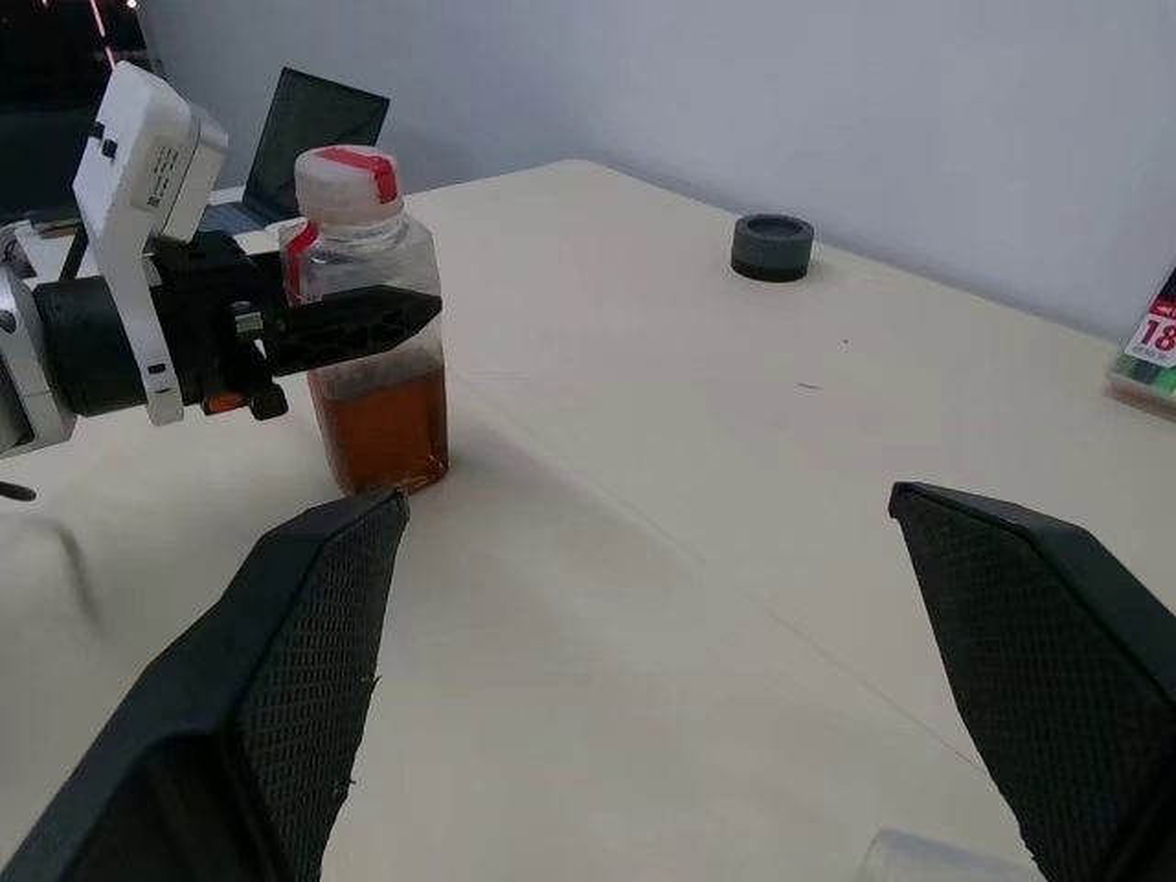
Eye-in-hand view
To slide the white cap @ (350, 184) toward the centre of the photo, which side of it should I push, left or right?
=> Left.
If the white cap @ (350, 184) gets towed away from the middle of the image, which side goes first, left or right?
=> Left.
